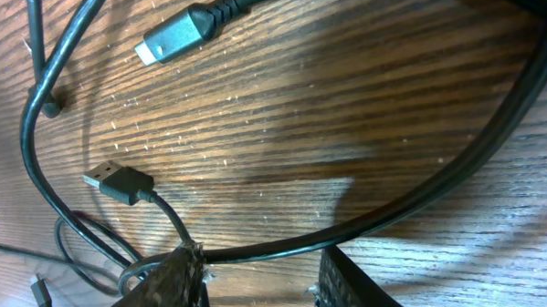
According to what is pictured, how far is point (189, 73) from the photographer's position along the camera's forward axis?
103 mm

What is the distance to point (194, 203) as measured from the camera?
0.428 ft

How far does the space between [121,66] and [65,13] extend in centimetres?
3.3

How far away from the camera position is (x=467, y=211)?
83 millimetres

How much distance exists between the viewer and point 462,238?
8.7cm

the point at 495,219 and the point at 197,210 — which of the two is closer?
the point at 495,219

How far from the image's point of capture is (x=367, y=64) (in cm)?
7.8

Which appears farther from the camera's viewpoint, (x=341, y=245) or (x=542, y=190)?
(x=341, y=245)

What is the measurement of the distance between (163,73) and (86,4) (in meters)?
0.035

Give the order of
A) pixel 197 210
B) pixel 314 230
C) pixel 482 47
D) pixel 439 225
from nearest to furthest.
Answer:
pixel 482 47 → pixel 439 225 → pixel 314 230 → pixel 197 210

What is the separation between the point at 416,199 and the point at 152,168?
0.351ft

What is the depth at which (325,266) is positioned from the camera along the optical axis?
3.47 inches

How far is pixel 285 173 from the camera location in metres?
0.103

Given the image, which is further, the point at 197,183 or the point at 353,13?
the point at 197,183

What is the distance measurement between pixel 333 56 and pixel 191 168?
0.073m

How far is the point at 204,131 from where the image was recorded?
0.111 meters

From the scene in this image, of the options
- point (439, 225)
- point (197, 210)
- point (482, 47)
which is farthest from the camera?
point (197, 210)

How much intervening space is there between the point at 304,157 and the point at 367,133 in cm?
2.2

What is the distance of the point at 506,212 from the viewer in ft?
0.260

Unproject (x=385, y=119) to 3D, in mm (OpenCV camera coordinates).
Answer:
(31, -9, 82)

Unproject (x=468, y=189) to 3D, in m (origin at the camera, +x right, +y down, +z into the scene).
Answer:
(0.052, 0.010, 0.081)

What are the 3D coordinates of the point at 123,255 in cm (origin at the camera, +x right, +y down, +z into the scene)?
(-9.2, 6.3, 17.9)

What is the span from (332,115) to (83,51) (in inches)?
4.25
